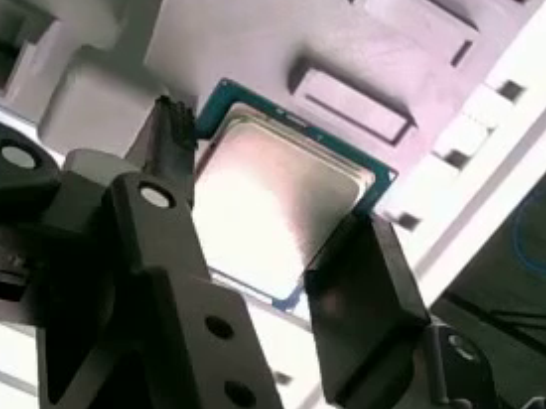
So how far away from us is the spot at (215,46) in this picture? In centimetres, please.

34.9 cm.

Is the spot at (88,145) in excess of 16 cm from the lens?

Yes.

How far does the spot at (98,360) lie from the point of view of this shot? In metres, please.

0.098 m.

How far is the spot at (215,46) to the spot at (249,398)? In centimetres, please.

28.2 cm.

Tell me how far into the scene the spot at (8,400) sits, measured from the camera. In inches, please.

17.7 in.

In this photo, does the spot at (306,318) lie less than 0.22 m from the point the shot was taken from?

No.

